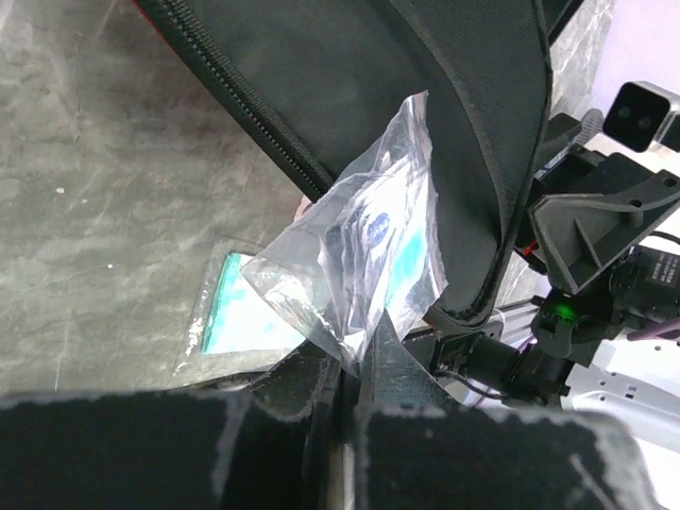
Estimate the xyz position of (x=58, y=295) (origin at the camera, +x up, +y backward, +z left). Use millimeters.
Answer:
(-20, -231, 134)

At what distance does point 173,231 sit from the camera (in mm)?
264

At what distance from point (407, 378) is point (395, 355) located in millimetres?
13

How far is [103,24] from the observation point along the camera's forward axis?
21.1cm

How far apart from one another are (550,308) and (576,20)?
0.44 metres

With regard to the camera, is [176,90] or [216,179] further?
[216,179]

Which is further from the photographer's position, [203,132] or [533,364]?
[533,364]

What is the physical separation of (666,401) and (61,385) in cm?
50.6

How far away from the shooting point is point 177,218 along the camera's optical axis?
0.864ft

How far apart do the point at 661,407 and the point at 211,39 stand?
51.1 cm

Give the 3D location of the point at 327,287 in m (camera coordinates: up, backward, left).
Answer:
(-0.008, -0.114, 0.003)

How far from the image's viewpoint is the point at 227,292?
0.981 ft

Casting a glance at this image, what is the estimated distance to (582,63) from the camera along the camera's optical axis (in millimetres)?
662

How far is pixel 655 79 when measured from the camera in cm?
70.1

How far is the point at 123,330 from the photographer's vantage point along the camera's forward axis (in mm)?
259

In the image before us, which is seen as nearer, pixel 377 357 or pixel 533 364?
pixel 377 357

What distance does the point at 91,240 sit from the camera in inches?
9.21

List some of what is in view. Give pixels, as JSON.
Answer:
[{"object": "slippery clear pouch", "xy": [368, 239]}]
